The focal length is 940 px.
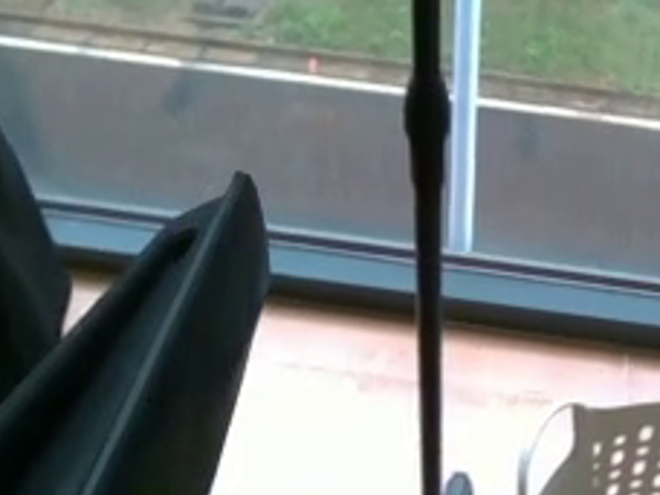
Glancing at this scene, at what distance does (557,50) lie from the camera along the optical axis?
1416mm

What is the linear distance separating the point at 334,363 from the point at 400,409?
0.14 meters

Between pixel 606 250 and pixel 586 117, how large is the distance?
27.6cm

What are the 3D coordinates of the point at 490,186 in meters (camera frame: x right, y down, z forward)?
(0.278, -0.104, 1.596)

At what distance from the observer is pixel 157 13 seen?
150.5cm

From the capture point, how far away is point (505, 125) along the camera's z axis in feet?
4.93

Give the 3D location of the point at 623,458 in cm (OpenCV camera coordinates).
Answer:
(37.4, 27.2, 114.8)

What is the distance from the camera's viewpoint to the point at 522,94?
4.868 feet

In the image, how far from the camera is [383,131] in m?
1.59

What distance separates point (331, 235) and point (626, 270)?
536 mm

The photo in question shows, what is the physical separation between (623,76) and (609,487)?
644 mm

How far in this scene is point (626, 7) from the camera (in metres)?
1.34

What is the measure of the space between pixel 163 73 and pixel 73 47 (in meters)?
0.14

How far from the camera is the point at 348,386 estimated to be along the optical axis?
148.5 centimetres

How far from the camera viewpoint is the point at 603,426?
3.698ft

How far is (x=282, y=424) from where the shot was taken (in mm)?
1443

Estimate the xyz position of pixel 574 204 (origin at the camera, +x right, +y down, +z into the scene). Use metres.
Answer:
(0.423, -0.075, 1.581)

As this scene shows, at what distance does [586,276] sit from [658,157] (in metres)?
0.26
